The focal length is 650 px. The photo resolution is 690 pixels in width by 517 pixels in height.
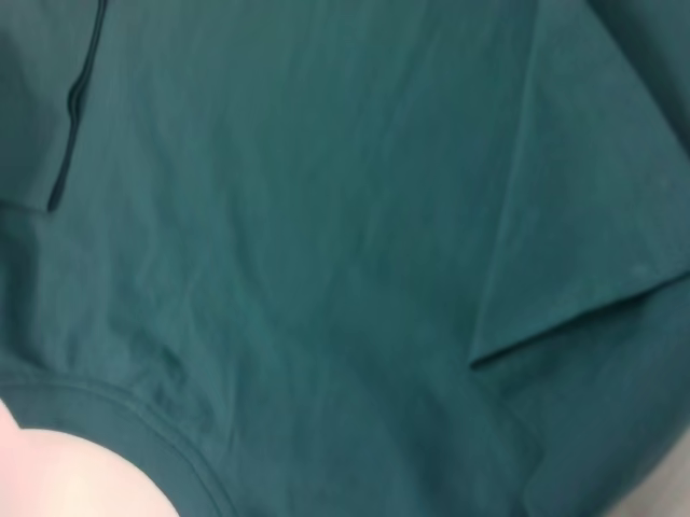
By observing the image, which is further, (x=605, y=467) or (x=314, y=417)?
(x=314, y=417)

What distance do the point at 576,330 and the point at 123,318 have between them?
8.43 inches

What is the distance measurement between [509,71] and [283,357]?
13.7 cm

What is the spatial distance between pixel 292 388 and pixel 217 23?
18.3 cm

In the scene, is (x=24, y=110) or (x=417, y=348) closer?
(x=417, y=348)

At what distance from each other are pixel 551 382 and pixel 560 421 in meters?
0.012

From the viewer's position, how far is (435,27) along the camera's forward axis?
0.822 ft

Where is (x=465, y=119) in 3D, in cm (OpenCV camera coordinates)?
(4.1, -5.1, 23.6)

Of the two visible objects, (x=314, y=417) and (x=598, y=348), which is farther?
(x=314, y=417)

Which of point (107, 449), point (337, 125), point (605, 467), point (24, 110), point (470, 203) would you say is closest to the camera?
point (605, 467)

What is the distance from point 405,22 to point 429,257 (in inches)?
3.80

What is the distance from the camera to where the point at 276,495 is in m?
0.251

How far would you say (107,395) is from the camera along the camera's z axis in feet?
1.031

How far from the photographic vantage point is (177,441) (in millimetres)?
286

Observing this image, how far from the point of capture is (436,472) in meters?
0.219

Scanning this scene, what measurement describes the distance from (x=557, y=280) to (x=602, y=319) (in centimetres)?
1.7

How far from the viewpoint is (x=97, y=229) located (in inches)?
13.44

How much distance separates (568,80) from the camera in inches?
8.46

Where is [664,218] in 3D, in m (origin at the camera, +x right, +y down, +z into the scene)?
(0.091, -0.012, 0.191)

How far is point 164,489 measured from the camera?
28.6 centimetres

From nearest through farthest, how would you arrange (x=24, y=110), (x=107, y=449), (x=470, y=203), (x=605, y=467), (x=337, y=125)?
1. (x=605, y=467)
2. (x=470, y=203)
3. (x=337, y=125)
4. (x=107, y=449)
5. (x=24, y=110)

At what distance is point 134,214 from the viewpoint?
1.074ft

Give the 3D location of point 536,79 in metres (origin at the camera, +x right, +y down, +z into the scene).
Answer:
(0.062, -0.061, 0.222)
